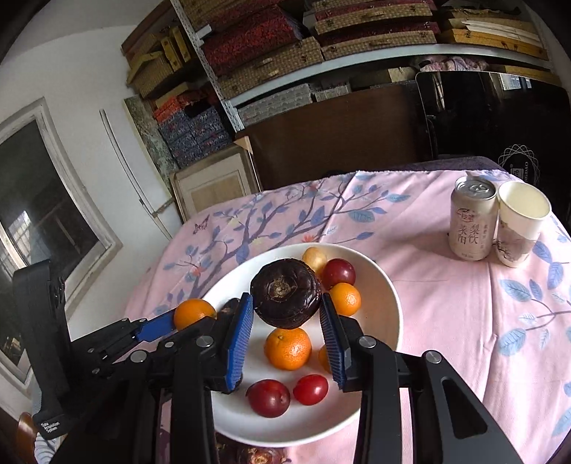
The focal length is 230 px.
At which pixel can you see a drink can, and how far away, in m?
(473, 223), 0.181 m

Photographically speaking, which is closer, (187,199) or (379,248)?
(379,248)

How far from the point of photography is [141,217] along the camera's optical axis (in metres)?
1.225

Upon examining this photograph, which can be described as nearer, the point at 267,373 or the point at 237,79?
the point at 267,373

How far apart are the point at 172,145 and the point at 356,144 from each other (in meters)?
1.198

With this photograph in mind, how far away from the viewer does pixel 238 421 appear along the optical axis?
0.503ft

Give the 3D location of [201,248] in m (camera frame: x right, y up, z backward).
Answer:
(-0.192, -0.036, -0.494)

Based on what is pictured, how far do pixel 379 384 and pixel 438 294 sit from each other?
206 mm

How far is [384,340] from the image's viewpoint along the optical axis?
174mm

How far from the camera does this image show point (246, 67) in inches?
33.81

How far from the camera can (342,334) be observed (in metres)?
0.081

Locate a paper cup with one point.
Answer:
(520, 223)

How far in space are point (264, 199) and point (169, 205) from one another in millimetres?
1153

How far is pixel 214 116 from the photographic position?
116.2 centimetres

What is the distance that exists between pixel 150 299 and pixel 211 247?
17.8 cm

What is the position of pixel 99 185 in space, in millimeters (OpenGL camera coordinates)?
(-1084, 284, -966)

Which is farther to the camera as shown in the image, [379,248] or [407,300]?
[379,248]

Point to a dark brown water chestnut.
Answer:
[285, 292]

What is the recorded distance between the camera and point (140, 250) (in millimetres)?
1197

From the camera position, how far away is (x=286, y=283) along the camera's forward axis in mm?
122

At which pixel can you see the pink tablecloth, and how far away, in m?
[469, 322], 0.157 m
